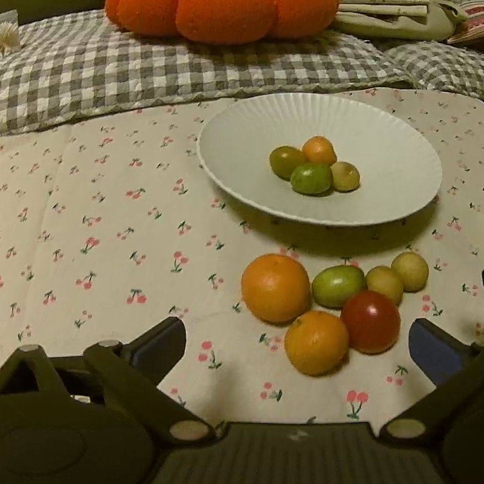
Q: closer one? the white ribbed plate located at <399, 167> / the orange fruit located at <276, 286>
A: the orange fruit
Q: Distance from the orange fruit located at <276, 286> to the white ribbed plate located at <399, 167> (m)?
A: 0.183 m
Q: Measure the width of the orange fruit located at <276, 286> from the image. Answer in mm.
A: 40 mm
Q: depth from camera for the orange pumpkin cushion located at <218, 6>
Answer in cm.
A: 37.8 cm
